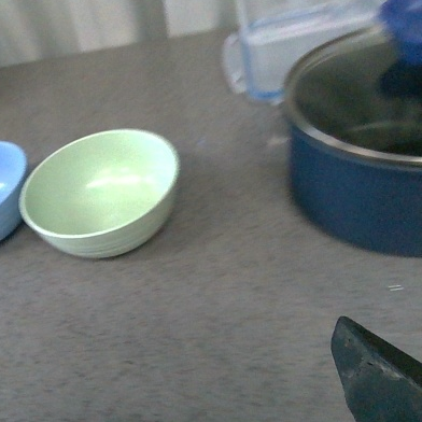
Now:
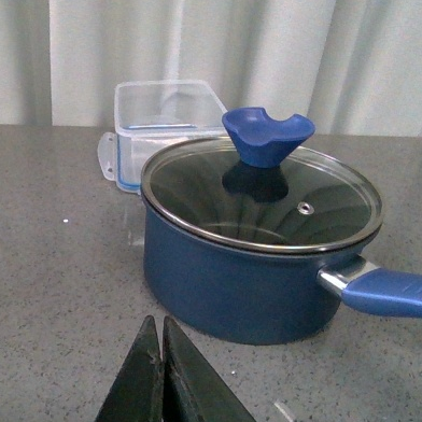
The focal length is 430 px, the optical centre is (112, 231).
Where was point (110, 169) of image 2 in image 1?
[239, 79]
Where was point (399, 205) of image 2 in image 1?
out of view
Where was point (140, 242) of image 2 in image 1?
[281, 158]
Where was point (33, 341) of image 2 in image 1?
[189, 266]
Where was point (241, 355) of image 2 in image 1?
[403, 268]
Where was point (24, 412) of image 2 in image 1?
[191, 329]
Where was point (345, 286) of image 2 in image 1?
out of view
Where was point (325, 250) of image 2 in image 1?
out of view
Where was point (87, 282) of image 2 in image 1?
[231, 205]
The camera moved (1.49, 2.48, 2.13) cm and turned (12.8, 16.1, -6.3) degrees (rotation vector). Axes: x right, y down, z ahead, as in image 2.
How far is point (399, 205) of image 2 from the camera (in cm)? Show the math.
Match in image 1: out of view, so can't triangulate
Depth by eye ~ 48.5 cm
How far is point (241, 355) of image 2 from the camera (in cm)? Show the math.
Match in image 1: (403, 268)
Lens distortion: small
With the camera's turn undone = (403, 268) rotated by (-12.8, -16.1, 6.3) degrees = (251, 380)
Shift in y = 380 - 355 = 25 px
Pixels from centre = 380 - 231 = 149 px
Depth = (focal length * move down - pixels from centre * move ahead) / shift = (430 * 2.48 - 149 * 2.13) / 25 = (1066.4 - 317.37) / 25 = 749.03 / 25 = 30.0 cm
